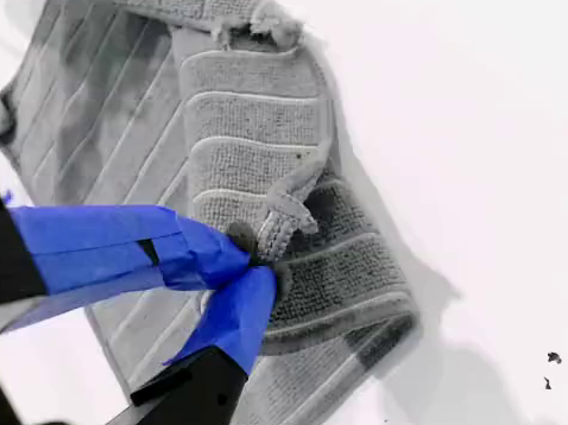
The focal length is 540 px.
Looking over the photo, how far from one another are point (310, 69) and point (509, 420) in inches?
5.56

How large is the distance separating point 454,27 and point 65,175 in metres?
0.224

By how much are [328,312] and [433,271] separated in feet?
0.144

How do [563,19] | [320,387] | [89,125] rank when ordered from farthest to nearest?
[89,125]
[320,387]
[563,19]

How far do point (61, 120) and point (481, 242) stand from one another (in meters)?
0.248

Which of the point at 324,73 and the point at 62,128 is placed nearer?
the point at 324,73

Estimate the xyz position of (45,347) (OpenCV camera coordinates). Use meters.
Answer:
(-0.151, 0.086, 0.351)

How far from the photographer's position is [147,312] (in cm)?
26.3

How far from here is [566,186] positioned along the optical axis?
0.542 feet

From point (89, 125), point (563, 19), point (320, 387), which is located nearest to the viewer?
point (563, 19)

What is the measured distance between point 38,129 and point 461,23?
264 millimetres

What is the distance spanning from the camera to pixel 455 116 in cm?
18.6

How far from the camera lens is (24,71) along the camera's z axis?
354 mm

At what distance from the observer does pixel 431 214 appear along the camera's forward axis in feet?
0.629

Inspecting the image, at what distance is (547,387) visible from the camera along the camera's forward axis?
0.170 metres

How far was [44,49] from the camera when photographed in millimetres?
333

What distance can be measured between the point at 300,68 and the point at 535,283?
111mm

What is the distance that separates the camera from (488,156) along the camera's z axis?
0.588 feet

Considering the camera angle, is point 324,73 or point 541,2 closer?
point 541,2

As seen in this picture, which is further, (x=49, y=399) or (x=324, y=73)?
(x=49, y=399)

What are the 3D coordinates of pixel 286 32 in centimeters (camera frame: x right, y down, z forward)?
(0.1, -6.7, 19.9)

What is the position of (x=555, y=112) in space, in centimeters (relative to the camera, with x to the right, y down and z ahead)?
(8.6, -3.2, 16.6)

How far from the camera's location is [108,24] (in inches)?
10.85
